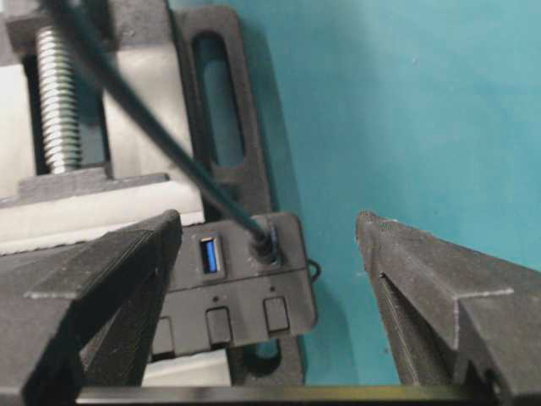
In this image, the depth of the USB located at (265, 240) is roughly 16.7 cm.
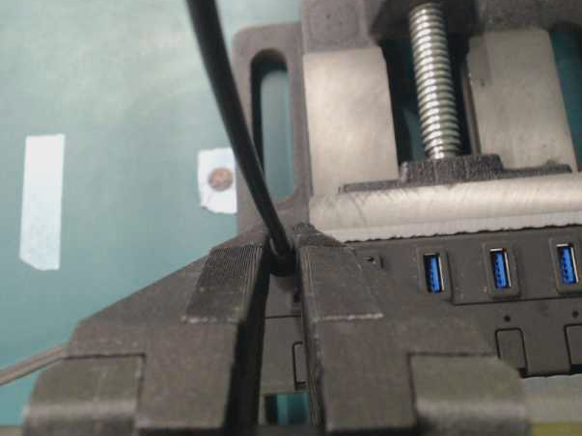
In this image, the depth of point (135, 142) is roughly 28.1 cm.
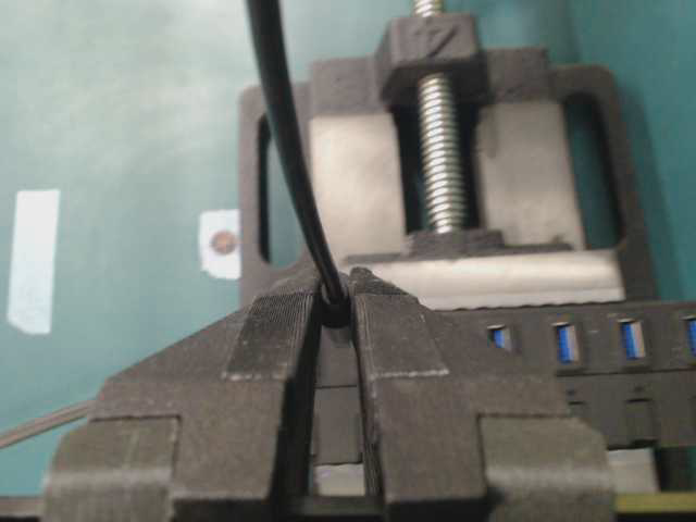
In this image, the depth of point (287, 264) is roughly 29.1 cm.
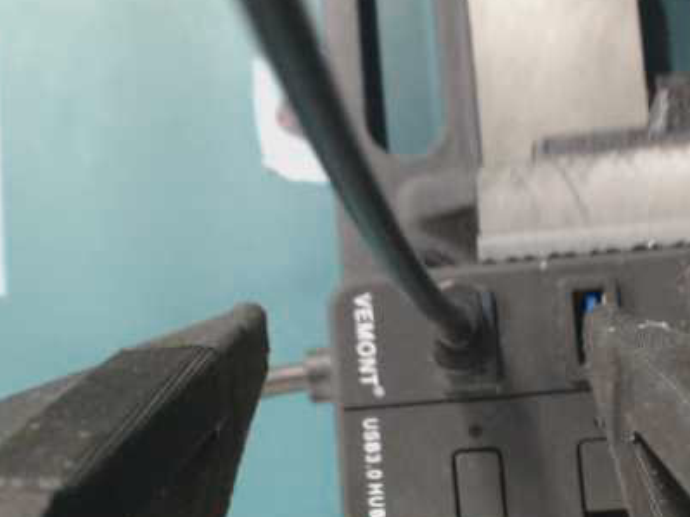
In this image, the depth of the fixed hub located at (412, 450) is roughly 18.6 cm.
